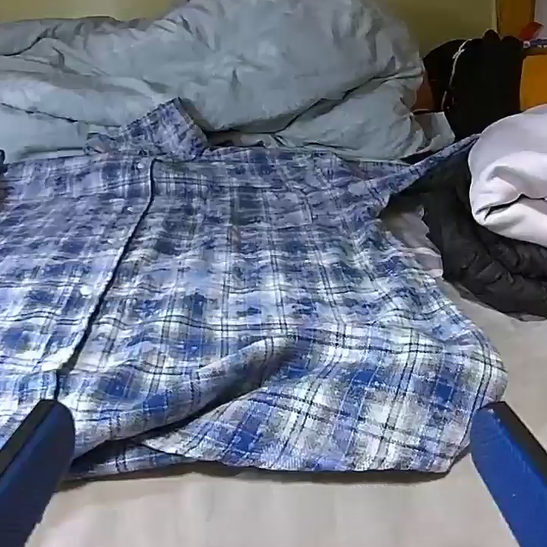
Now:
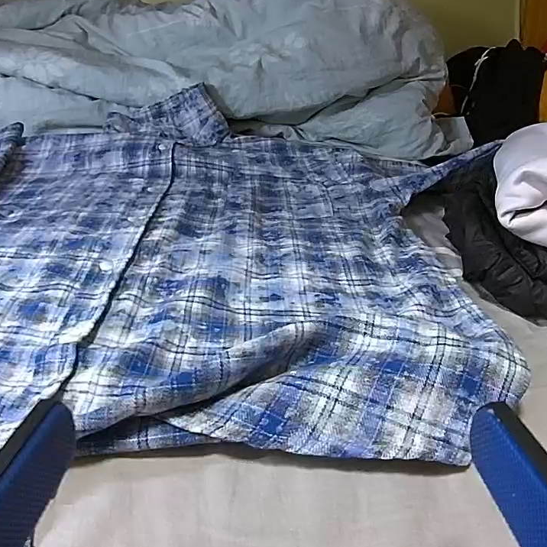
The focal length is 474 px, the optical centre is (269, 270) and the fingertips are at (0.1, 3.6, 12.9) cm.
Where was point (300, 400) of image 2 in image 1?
[271, 416]
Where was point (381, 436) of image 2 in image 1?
[354, 448]
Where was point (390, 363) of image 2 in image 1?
[361, 373]
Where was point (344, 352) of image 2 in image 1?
[316, 365]
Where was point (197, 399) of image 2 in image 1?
[170, 421]
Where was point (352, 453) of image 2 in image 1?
[325, 466]
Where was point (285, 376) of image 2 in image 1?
[256, 392]
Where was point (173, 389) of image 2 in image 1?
[146, 412]
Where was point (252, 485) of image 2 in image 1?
[229, 502]
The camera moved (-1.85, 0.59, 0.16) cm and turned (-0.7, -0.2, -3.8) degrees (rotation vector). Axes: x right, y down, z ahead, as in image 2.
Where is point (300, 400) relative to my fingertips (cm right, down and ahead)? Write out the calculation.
In image 1: (271, 416)
Lens distortion: small
Corrected for the turn = (271, 416) rotated by (0.7, 0.2, 3.8) degrees = (263, 410)
Parallax in x = 263 - 300 = -37 px
Pixels from centre = 263 - 269 = -6 px
Depth = (focal length × move right - pixels from centre × move ahead) / parallax = (474 × (-1.85) - (-6) × 0.16) / (-37) = (-876.9 - (-0.96)) / (-37) = -875.94 / (-37) = 23.7 cm
Right of the camera ≈ 1.6 cm
Down from the camera ≈ 6.7 cm
Offset = (right, down, depth) - fingertips = (1.6, 6.7, 23.7) - (0.1, 3.6, 12.9) = (1.5, 3.1, 10.8) cm
Between the fingers? no
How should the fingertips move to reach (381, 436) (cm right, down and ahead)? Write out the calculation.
In image 1: (354, 448)
Lens distortion: too large to triangulate
Depth ≈ 22.1 cm
Right of the camera ≈ 5.6 cm
Down from the camera ≈ 8.3 cm
Offset = (right, down, depth) - fingertips = (5.6, 8.3, 22.1) - (0.1, 3.6, 12.9) = (5.5, 4.7, 9.2) cm
Between the fingers? no
